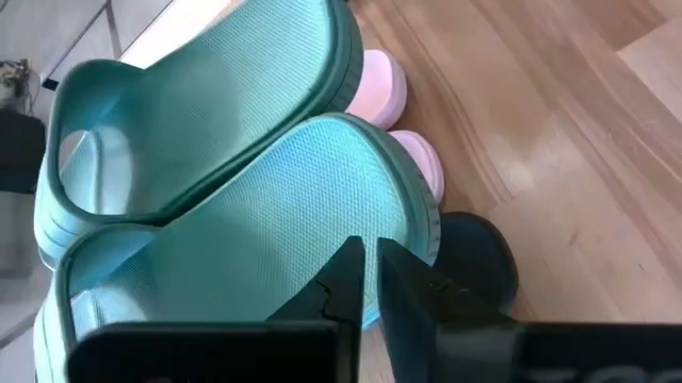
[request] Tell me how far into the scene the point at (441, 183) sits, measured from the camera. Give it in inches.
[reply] The depth is 10.5 inches.
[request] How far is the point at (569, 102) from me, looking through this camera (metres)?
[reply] The camera is 0.246 metres from the point at (569, 102).
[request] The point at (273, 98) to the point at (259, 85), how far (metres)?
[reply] My estimate is 0.012 metres.
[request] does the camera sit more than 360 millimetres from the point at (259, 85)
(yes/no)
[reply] No.
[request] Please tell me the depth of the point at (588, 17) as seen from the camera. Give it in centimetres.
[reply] About 24.8 centimetres from the camera.
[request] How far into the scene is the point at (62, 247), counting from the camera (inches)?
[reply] Somewhere near 6.3 inches.
